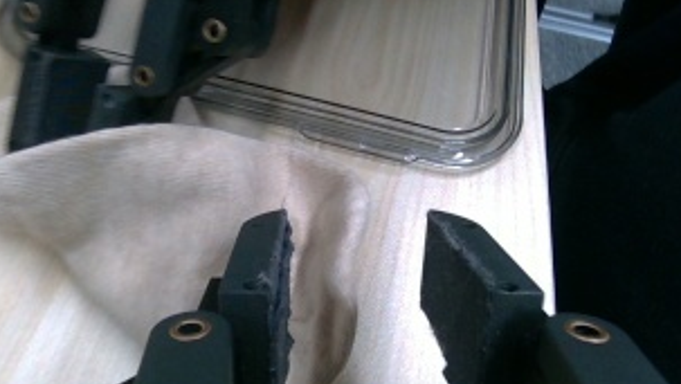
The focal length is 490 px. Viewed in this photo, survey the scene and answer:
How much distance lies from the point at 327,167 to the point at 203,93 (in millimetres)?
57

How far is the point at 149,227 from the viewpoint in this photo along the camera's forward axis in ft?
0.421

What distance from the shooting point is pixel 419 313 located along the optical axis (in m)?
0.147

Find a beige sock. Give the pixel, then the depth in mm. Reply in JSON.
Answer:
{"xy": [142, 196], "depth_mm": 124}

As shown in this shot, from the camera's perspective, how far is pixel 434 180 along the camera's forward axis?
0.174 meters

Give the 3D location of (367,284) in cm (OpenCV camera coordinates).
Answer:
(0.8, 2.8, 15.0)

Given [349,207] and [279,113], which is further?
[279,113]

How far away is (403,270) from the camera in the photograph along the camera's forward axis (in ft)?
0.504

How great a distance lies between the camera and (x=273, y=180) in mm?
142

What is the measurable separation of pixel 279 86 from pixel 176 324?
0.442 feet

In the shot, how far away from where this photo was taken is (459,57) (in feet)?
0.683

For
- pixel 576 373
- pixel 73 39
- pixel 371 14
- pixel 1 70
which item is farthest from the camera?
pixel 371 14

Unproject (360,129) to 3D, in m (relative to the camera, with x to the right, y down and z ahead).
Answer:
(0.007, -0.023, 0.179)

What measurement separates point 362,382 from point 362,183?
0.065 metres

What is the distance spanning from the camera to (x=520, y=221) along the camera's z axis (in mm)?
169

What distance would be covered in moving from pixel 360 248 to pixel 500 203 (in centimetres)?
5.3

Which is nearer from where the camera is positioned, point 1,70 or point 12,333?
point 12,333

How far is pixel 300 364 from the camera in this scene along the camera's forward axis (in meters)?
0.132
